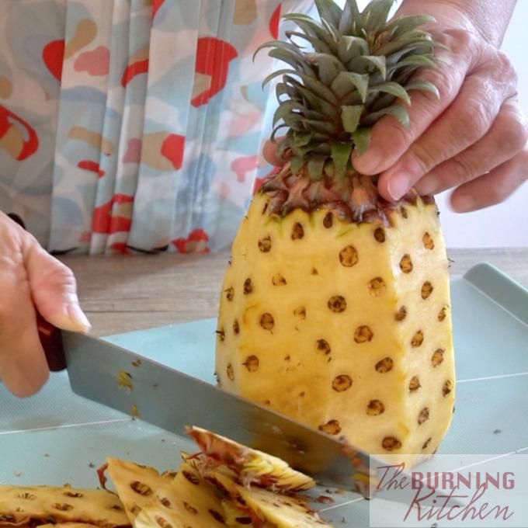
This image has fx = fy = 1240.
Q: What's the distance to the knife blade from the camera position? Answer in a sentence.
A: The camera is 57.0cm from the knife blade.
Q: If you measured from the camera, would the cut pineapple peel at pixel (250,462) or the red knife handle at pixel (47,329) be closer? Answer in a sentence.
A: The cut pineapple peel is closer to the camera.
